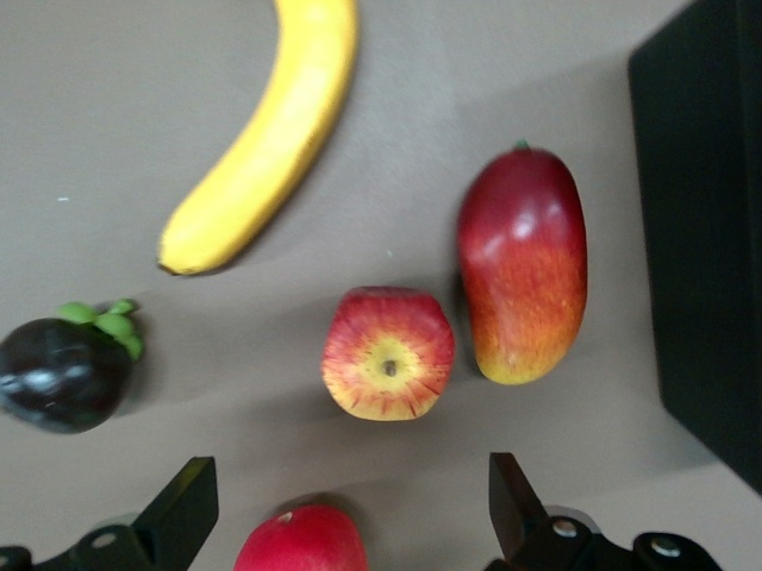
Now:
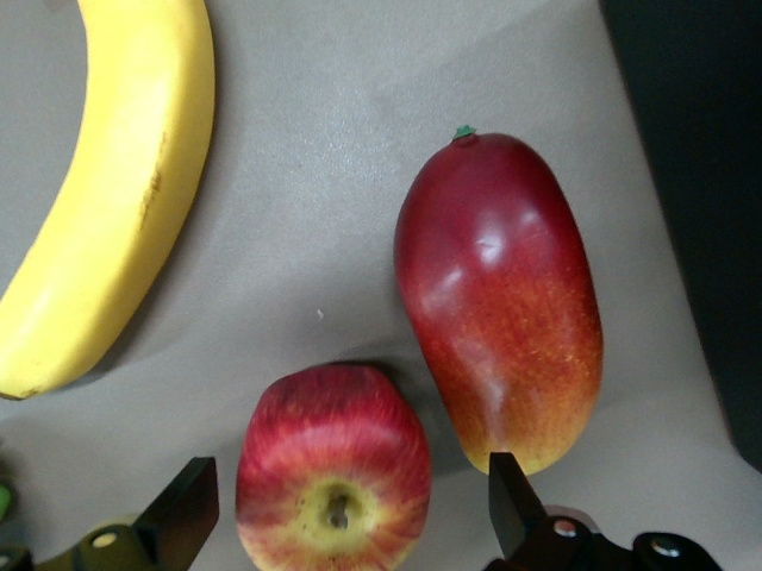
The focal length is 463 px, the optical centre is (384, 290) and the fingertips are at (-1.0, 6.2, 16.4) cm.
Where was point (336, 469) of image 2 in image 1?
[396, 333]
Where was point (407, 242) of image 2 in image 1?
[472, 210]
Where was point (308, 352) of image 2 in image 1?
[374, 277]
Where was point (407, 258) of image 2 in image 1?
[470, 221]
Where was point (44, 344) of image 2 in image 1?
[209, 237]
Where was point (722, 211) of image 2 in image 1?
[682, 226]
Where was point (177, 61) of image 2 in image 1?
[340, 61]
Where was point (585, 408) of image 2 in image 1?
[567, 341]
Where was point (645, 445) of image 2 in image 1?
[600, 388]
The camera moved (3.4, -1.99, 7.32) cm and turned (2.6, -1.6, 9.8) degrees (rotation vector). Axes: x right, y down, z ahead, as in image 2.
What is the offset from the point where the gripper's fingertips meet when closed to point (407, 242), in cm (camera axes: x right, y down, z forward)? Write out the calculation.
Match in image 1: (472, 210)
Lens distortion: small
Without the rotation = (472, 210) rotated by (-2.6, 1.6, -9.8) degrees = (472, 216)
Parallax in x = 472 - 407 = 65 px
Pixels from centre = 472 - 384 = 88 px
Depth = (focal length × move right - pixels from centre × move ahead) / parallax = (463 × 3.4 - 88 × 7.32) / 65 = (1574.2 - 644.16) / 65 = 930.04 / 65 = 14.3 cm
Right of the camera = (x - centre x) × depth / focal length = (407 - 384) × 14.3 / 463 = 0.7 cm
Down from the camera = (y - centre y) × depth / focal length = (242 - 290) × 14.3 / 463 = -1.5 cm
From the fingertips = (right, down, depth) - fingertips = (0.7, -1.5, 14.3) - (-1.0, 6.2, 16.4) = (1.7, -7.7, -2.1) cm
Would the fingertips close on that exact spot? no
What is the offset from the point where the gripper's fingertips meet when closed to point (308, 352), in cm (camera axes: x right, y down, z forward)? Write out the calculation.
Match in image 1: (374, 277)
Lens distortion: small
Without the rotation = (374, 277) rotated by (-2.6, 1.6, -9.8) degrees = (387, 299)
Parallax in x = 387 - 308 = 79 px
Pixels from centre = 387 - 384 = 3 px
Depth = (focal length × move right - pixels from centre × move ahead) / parallax = (463 × 3.4 - 3 × 7.32) / 79 = (1574.2 - 21.96) / 79 = 1552.24 / 79 = 19.6 cm
Right of the camera = (x - centre x) × depth / focal length = (308 - 384) × 19.6 / 463 = -3.2 cm
Down from the camera = (y - centre y) × depth / focal length = (352 - 290) × 19.6 / 463 = 2.6 cm
From the fingertips = (right, down, depth) - fingertips = (-3.2, 2.6, 19.6) - (-1.0, 6.2, 16.4) = (-2.2, -3.6, 3.2) cm
Would the fingertips close on that exact spot? no
